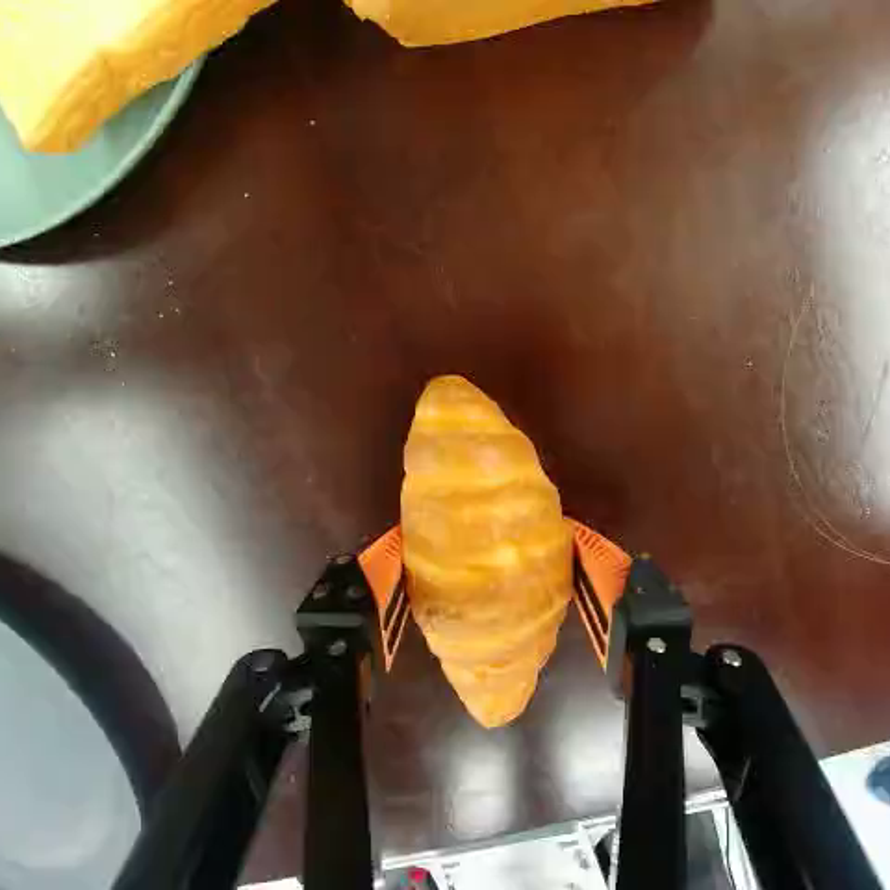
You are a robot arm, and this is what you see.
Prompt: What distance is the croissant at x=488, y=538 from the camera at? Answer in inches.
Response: 5.8in

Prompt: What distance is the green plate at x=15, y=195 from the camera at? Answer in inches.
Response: 6.4in

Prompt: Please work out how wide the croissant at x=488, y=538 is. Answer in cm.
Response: 6.0cm

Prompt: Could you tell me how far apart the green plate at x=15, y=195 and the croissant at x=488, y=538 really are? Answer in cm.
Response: 22.4cm

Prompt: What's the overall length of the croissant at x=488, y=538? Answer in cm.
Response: 12.7cm

